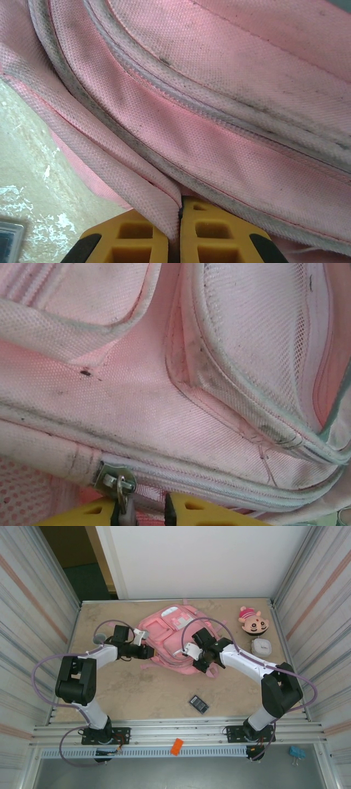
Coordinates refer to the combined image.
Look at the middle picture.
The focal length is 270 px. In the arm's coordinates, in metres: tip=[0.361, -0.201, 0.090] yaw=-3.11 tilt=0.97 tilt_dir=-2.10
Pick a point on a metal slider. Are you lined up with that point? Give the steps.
Metal slider: pixel (114, 480)
Spot straight below the gripper: (145, 509)
Gap right in the picture ≈ -0.017 m
Gap up in the picture ≈ 0.009 m
Picture right, in the arm's axes = (cos(yaw), sin(yaw)) = (cos(-3.11), sin(-3.11)) = (-1.000, -0.032)
Picture up, in the arm's axes = (-sin(yaw), cos(yaw)) = (0.032, -1.000)
Move = gap right × picture right + gap up × picture up = -0.017 × (-1.000, -0.032) + 0.009 × (0.032, -1.000) = (0.017, -0.008) m
New position = tip + move = (0.361, -0.201) + (0.017, -0.008) = (0.378, -0.209) m
Length of the move = √(0.017² + (-0.008)²) = 0.019 m
Lined up (within 0.02 m)? 0.019 < 0.02, so yes
